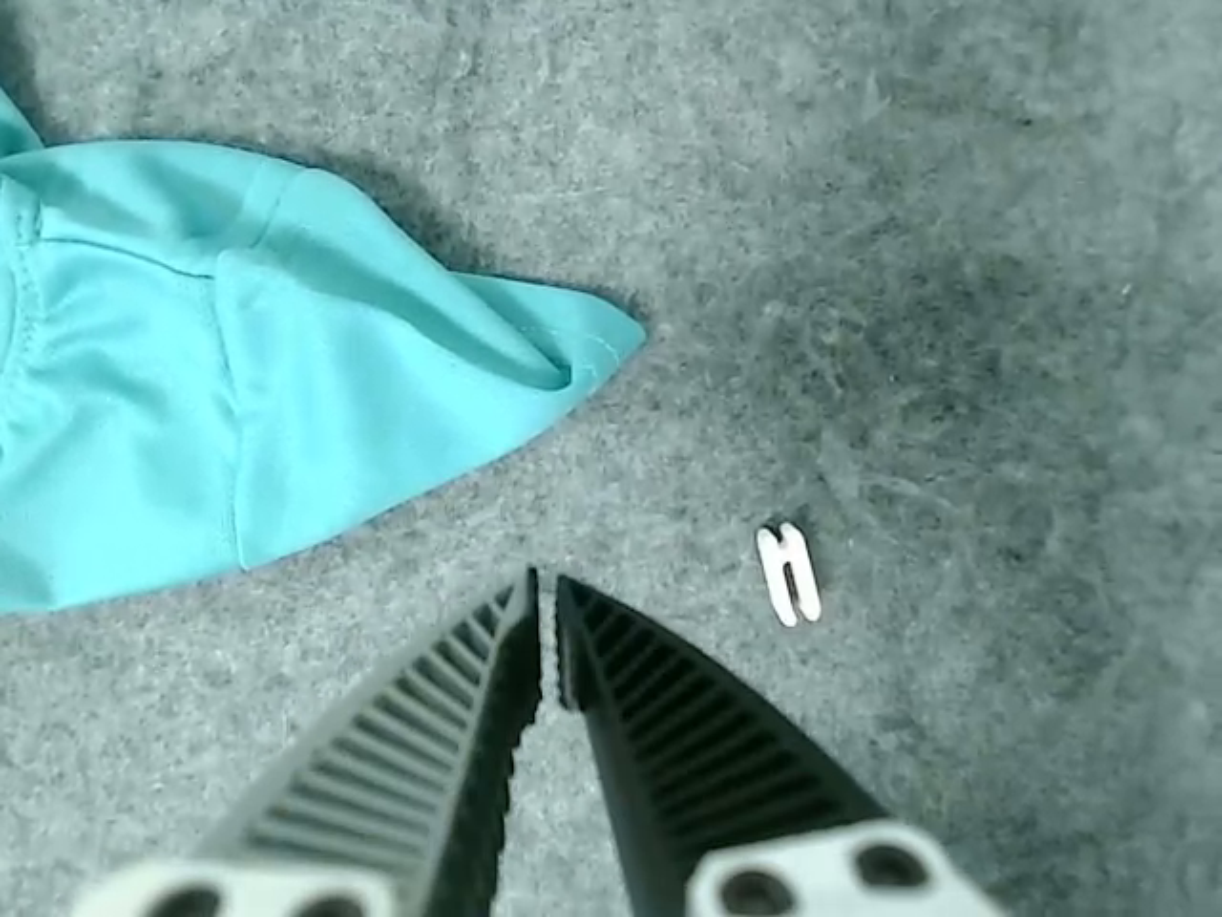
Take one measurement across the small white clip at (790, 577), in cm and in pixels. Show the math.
Real size ≈ 2.0 cm
Opposite edges: (777, 525), (800, 616)
Apparent size = √((800 - 777)² + (616 - 525)²) = 94 px
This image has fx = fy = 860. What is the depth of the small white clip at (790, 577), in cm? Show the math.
Distance from the camera = focal length × real size / apparent size = 860 × 2.0 / 94 = 18.3 cm
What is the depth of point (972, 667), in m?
0.185
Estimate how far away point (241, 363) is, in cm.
17.6
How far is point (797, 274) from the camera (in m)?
0.181
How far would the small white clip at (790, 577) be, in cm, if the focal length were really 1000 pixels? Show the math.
Distance from the camera = focal length × real size / apparent size = 1000 × 2.0 / 94 = 21.3 cm
